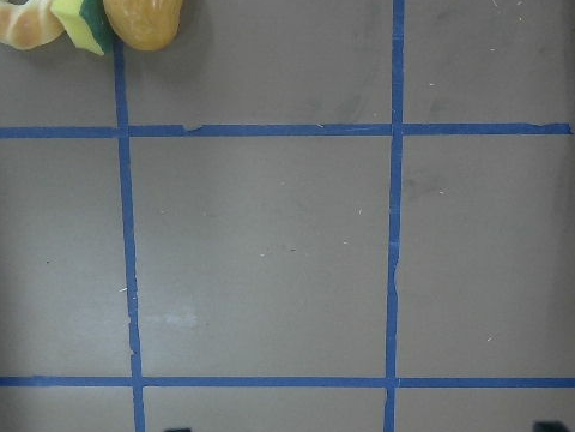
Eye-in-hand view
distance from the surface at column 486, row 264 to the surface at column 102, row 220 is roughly 14 in
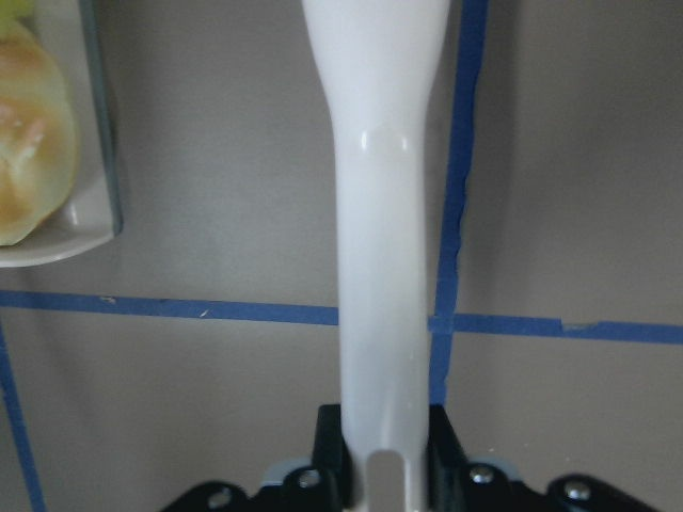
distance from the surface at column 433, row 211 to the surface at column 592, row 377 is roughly 4 in
